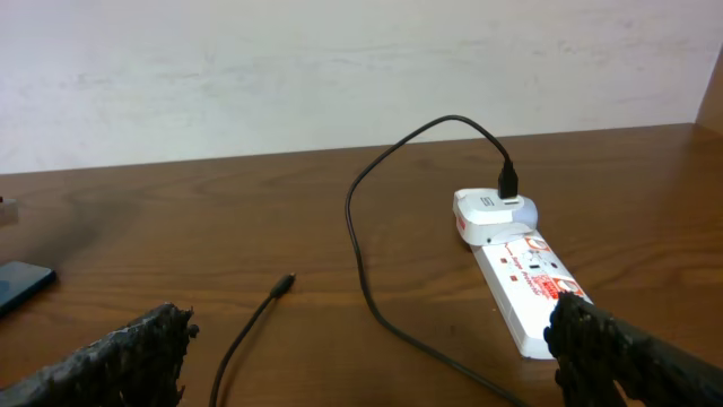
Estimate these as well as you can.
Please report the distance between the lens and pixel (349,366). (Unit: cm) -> 27.1
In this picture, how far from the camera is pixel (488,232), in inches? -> 13.3
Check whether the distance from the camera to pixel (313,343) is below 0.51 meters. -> yes
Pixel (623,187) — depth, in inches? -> 18.1
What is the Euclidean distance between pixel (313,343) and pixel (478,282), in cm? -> 15.7
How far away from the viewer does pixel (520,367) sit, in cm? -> 26.0
